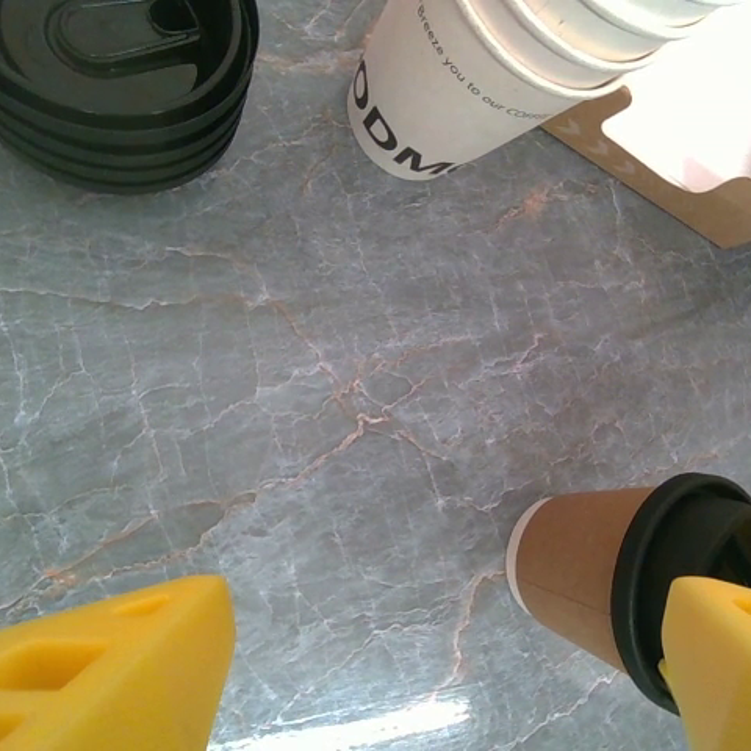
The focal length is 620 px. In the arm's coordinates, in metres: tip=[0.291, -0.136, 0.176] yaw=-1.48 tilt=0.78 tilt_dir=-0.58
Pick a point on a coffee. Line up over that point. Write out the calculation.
Coffee: at (620, 573)
Spot straight below the gripper: (223, 519)
Error right in the picture ~ 0.115 m
Error up in the picture ~ -0.017 m
Picture right, in the arm's axes = (cos(yaw), sin(yaw)) = (cos(-1.48), sin(-1.48)) = (0.091, -0.996)
Picture up, in the arm's axes = (-sin(yaw), cos(yaw)) = (0.996, 0.091)
Move = error right * picture right + error up * picture up = 0.115 * (0.091, -0.996) + (-0.017) * (0.996, 0.091) = (-0.006, -0.116) m
Target = tip + move = (0.291, -0.136) + (-0.006, -0.116) = (0.285, -0.252) m
Distance to move = sqrt((-0.006)**2 + (-0.116)**2) = 0.116 m
Lined up already (within 0.02 m)? 0.116 >= 0.02, so no
